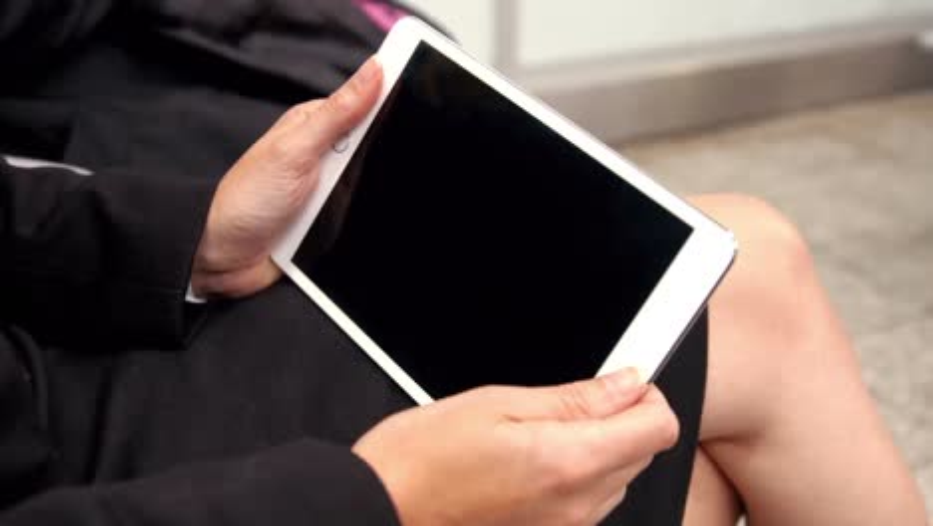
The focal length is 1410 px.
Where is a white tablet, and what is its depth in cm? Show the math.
Pixel: (493, 238)
Endpoints: (321, 174), (700, 309)
Apparent span = √((700 - 321)² + (309 - 174)²) = 402 px
Physical span ≈ 19.6 cm
Distance = focal length × physical span / apparent span = 1410 × 19.6 / 402 = 68.7 cm
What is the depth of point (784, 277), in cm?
78.4
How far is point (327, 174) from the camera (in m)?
0.761
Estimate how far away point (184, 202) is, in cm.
72.2
